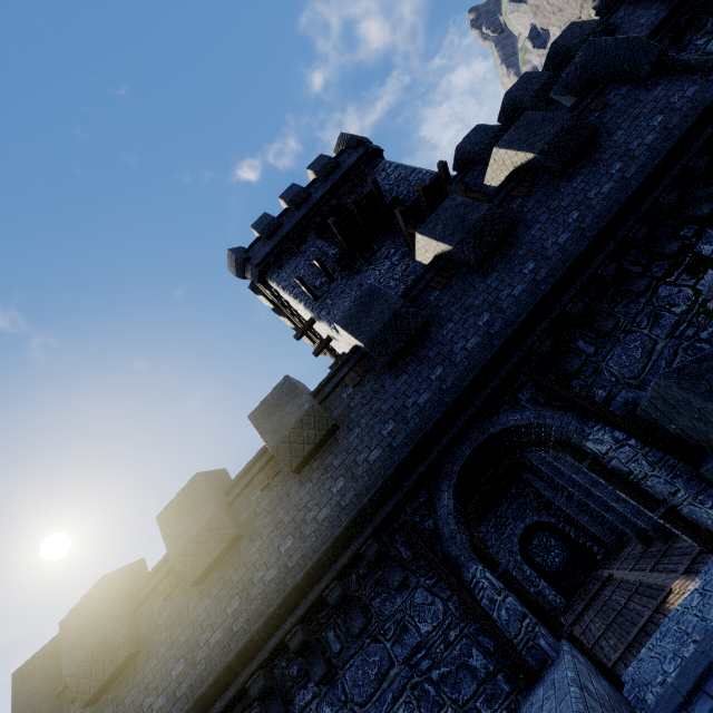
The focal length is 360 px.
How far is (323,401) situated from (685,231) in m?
8.09

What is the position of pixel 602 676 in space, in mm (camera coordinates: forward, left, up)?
(5059, -3486, -4545)

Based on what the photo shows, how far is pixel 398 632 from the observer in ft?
19.5

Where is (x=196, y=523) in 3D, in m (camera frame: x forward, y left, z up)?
(7.48, 3.35, -3.49)

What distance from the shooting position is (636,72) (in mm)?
8594

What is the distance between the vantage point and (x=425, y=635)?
577 centimetres

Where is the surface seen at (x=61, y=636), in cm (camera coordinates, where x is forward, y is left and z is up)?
(761, 629, -598)

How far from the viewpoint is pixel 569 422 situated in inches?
245

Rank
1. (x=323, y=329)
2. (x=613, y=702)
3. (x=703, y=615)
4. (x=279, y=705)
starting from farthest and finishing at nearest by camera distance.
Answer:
1. (x=323, y=329)
2. (x=279, y=705)
3. (x=703, y=615)
4. (x=613, y=702)

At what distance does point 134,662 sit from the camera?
23.6ft

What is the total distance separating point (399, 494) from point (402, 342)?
304 centimetres

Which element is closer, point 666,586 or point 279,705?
point 279,705

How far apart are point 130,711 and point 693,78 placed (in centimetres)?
1757

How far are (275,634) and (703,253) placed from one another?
10503mm

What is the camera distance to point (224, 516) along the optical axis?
7.46 m

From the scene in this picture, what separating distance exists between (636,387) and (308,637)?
719cm

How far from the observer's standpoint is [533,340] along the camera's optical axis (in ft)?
22.4

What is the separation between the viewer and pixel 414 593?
6.09 metres

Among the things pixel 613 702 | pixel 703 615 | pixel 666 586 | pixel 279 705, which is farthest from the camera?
pixel 666 586

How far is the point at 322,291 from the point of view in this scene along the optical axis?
57.9 feet

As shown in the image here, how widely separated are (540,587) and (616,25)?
26.0 m

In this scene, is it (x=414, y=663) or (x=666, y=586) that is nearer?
(x=414, y=663)

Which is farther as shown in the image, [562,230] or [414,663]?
[562,230]
